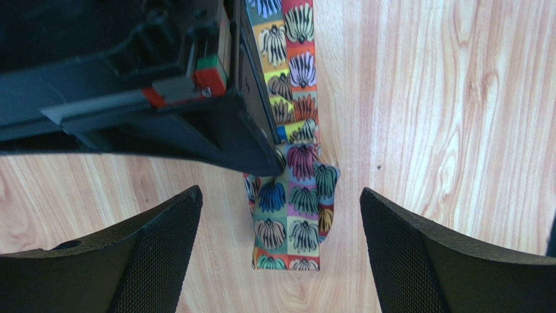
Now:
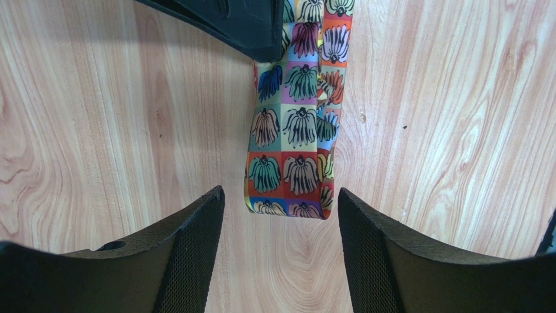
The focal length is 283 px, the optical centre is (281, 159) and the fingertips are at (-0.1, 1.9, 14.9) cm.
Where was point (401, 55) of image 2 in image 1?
[363, 101]
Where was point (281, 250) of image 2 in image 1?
[276, 294]
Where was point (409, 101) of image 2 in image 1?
[379, 142]
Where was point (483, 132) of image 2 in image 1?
[460, 163]
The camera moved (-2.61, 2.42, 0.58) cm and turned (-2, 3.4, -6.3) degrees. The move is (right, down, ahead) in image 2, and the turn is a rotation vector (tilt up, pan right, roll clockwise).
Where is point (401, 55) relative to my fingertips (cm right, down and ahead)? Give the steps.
Match in image 1: (363, 101)
Lens distortion: small
Corrected for the turn = (363, 101) rotated by (2, -3.4, 6.3) degrees = (352, 100)
Disparity in x = 352 - 401 = -49 px
Pixels from centre = 352 - 281 = 71 px
Depth = (focal length · move right - pixels from centre · move ahead) / disparity = (283 · (-2.61) - 71 · 0.58) / (-49) = (-738.63 - 41.18) / (-49) = -779.81 / (-49) = 15.9 cm
Right of the camera = (x - centre x) · depth / focal length = (401 - 281) · 15.9 / 283 = 6.7 cm
Down from the camera = (y - centre y) · depth / focal length = (55 - 159) · 15.9 / 283 = -5.8 cm
Offset = (right, down, depth) - fingertips = (6.7, -5.8, 15.9) - (-0.1, 1.9, 14.9) = (6.8, -7.7, 1.0) cm
Between the fingers? no
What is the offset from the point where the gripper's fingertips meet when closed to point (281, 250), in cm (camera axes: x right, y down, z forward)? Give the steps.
Match in image 1: (276, 294)
Lens distortion: small
Corrected for the turn = (276, 294) rotated by (2, -3.4, 6.3) degrees = (245, 280)
Disparity in x = 245 - 281 = -36 px
Pixels from centre = 245 - 281 = -36 px
Depth = (focal length · move right - pixels from centre · move ahead) / disparity = (283 · (-2.61) - (-36) · 0.58) / (-36) = (-738.63 - (-20.88)) / (-36) = -717.75 / (-36) = 19.9 cm
Right of the camera = (x - centre x) · depth / focal length = (281 - 281) · 19.9 / 283 = 0.0 cm
Down from the camera = (y - centre y) · depth / focal length = (250 - 159) · 19.9 / 283 = 6.4 cm
Offset = (right, down, depth) - fingertips = (0.0, 6.4, 19.9) - (-0.1, 1.9, 14.9) = (0.1, 4.5, 5.0) cm
Between the fingers? no
